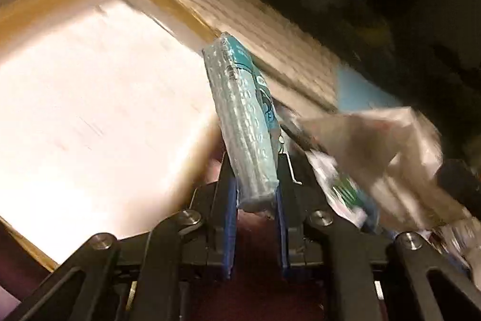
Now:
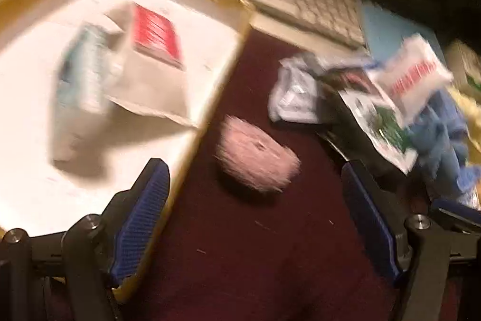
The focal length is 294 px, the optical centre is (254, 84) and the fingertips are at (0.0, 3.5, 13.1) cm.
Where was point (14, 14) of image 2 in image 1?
[28, 20]
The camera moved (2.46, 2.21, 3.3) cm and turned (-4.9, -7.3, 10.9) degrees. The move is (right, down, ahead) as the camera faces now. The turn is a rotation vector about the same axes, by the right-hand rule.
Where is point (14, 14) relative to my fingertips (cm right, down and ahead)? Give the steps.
Same point in image 1: (28, 20)
Lens distortion: too large to triangulate
Depth by eye ≈ 17.7 cm
Right of the camera ≈ -20.0 cm
Down from the camera ≈ -5.9 cm
Offset = (right, down, depth) − fingertips = (-20.0, -5.9, 17.7) − (0.0, 3.5, 13.1) = (-20.0, -9.4, 4.6) cm
Is that point where the fingertips would close? no
